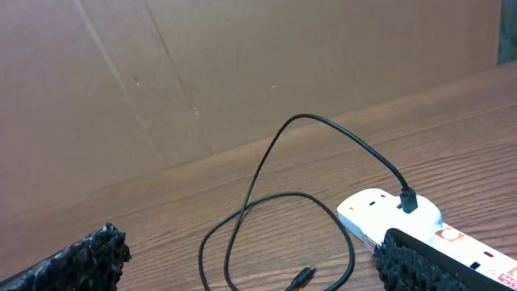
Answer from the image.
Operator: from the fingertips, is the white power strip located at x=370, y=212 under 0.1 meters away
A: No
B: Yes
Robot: A: No
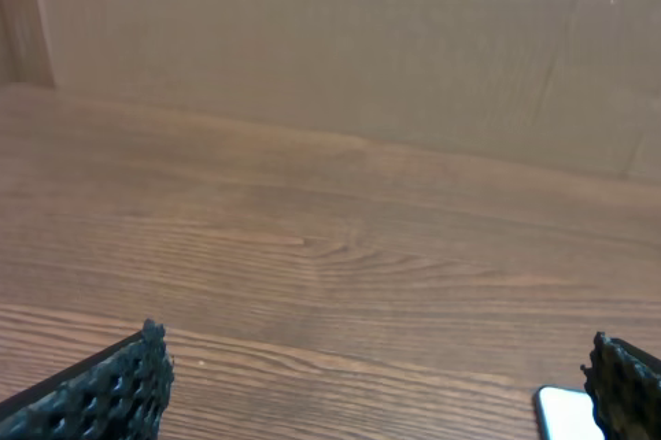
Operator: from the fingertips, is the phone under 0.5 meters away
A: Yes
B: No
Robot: A: Yes
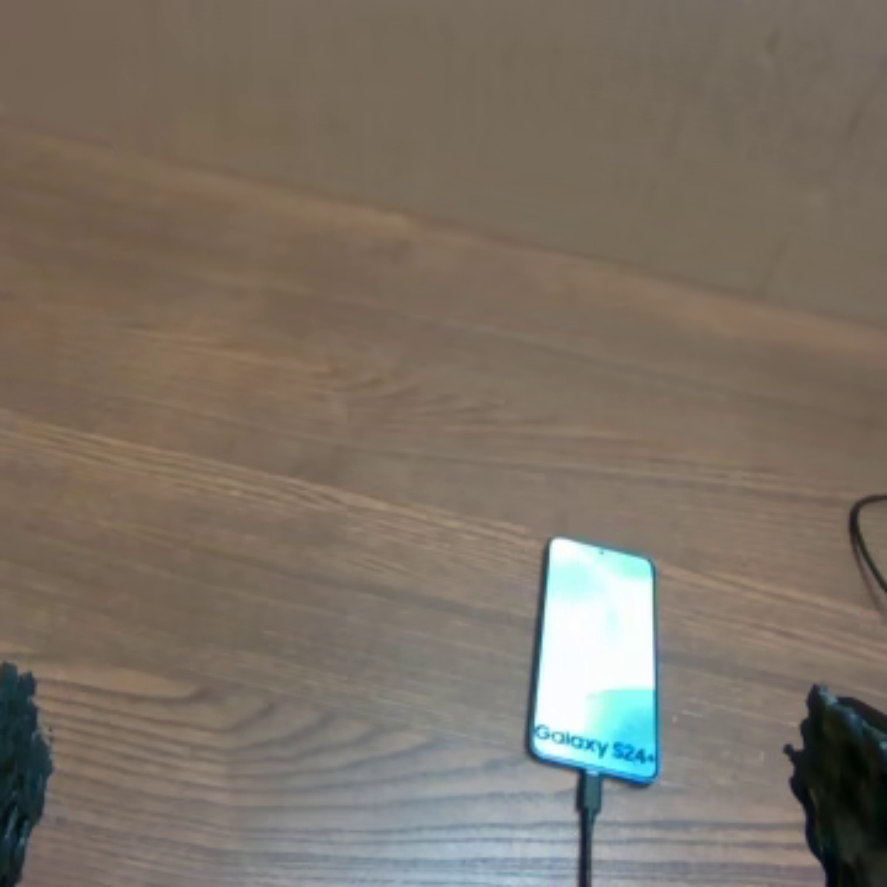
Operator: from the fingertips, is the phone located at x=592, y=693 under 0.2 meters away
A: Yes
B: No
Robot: B: No
